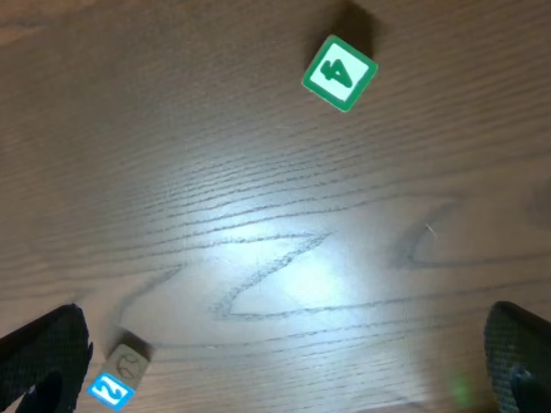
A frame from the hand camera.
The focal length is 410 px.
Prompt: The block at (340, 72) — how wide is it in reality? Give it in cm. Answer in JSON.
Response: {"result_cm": 3.0}

